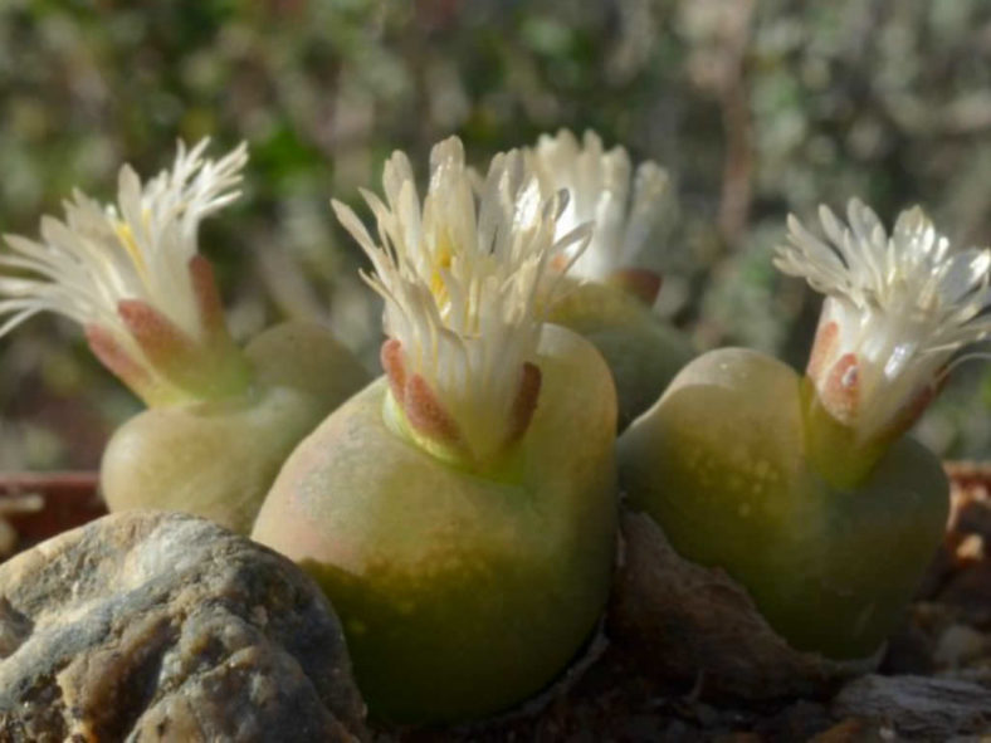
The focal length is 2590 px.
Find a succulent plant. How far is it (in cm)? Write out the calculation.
Pixel: (459, 455)
Endpoints: (449, 717), (459, 143)
Apparent size = √((459 − 449)² + (717 − 143)²) = 574 px
Real size ≈ 3.3 cm
Distance from the camera = focal length × real size ÷ apparent size = 2590 × 3.3 ÷ 574 = 14.9 cm
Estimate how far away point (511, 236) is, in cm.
14.6
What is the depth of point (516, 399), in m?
0.147
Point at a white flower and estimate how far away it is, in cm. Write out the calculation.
Pixel: (462, 296)
Endpoints: (454, 137), (469, 459)
Apparent size = √((469 − 454)² + (459 − 137)²) = 322 px
Real size ≈ 1.8 cm
Distance from the camera = focal length × real size ÷ apparent size = 2590 × 1.8 ÷ 322 = 14.5 cm
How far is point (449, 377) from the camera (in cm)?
14.6
